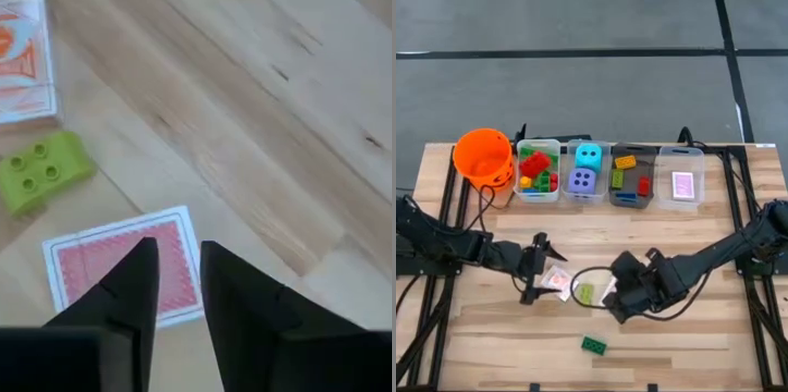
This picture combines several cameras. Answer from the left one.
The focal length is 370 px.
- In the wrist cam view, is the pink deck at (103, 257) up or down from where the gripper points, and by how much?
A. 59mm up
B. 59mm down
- B
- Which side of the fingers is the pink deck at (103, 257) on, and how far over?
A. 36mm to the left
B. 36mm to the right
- A
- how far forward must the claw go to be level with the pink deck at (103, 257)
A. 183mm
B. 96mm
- B
